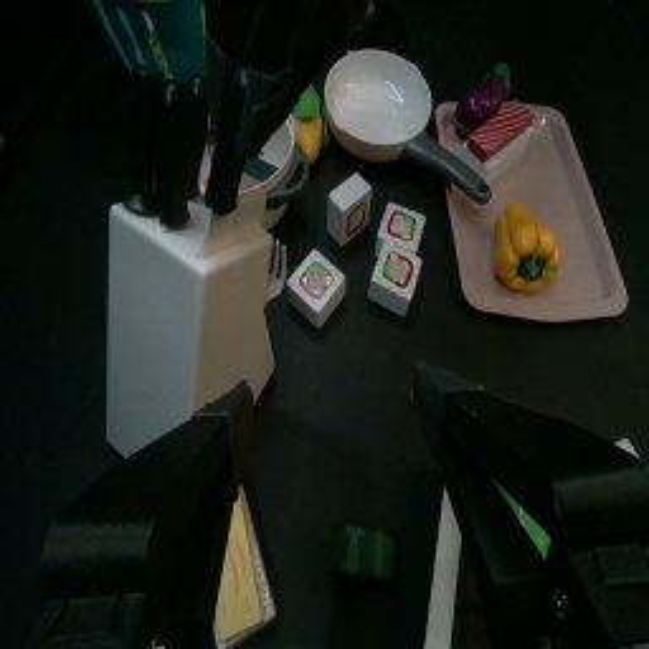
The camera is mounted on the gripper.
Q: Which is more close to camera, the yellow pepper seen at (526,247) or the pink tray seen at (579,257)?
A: yellow pepper
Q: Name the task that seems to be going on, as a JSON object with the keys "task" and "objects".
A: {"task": "picking up or sorting toy food and kitchen items on a dark surface", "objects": ["toy sushi pieces", "toy vegetables", "pan", "tray"]}
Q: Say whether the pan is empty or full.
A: The pan looks empty.
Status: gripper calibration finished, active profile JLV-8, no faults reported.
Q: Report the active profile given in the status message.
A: Profile JLV-8
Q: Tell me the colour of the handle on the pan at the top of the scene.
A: The pan's handle is dark grey.
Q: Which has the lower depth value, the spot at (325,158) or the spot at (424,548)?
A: spot at (424,548)
